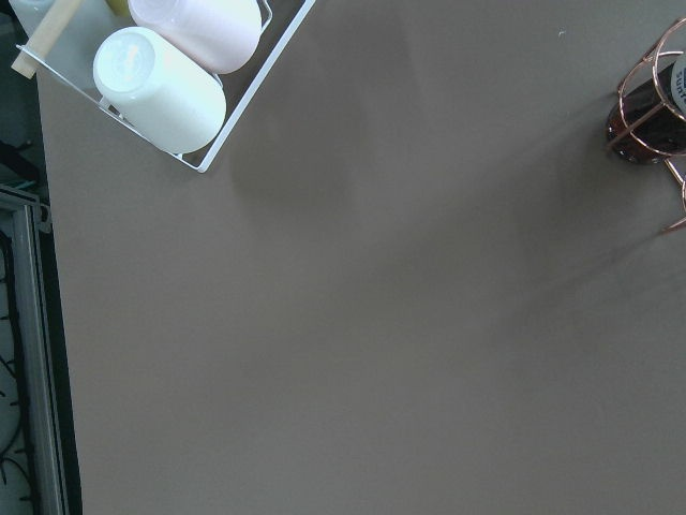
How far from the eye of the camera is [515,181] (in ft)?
1.515

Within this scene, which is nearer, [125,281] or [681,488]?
[681,488]

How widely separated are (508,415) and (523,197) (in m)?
0.197

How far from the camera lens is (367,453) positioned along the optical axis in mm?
453

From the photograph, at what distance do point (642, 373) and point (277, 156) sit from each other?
0.388 meters

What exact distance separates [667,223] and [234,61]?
15.82 inches

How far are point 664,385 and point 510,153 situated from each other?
0.243 meters

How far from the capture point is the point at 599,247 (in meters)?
0.447

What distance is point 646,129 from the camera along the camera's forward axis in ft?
1.282

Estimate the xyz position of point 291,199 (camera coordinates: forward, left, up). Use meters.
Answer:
(0.487, 0.051, 0.060)

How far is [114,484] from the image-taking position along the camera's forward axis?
478 mm

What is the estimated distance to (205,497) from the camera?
1.532ft

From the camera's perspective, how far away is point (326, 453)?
0.458m

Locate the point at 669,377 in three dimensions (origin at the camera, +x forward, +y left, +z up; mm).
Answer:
(428, -281, -101)

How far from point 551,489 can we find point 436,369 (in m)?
0.140

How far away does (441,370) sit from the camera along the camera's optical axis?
0.453 meters

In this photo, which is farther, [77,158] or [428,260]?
[77,158]

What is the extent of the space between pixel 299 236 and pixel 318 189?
0.050 meters

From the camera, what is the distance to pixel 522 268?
0.453 m

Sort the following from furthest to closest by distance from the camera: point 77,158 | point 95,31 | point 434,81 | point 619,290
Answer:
point 77,158 > point 434,81 > point 619,290 > point 95,31

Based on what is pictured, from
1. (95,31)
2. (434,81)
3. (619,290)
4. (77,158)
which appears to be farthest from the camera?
(77,158)

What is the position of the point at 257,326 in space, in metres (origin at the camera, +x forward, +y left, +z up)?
(0.478, 0.082, -0.063)

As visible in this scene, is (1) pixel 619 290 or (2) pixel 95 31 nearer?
(2) pixel 95 31
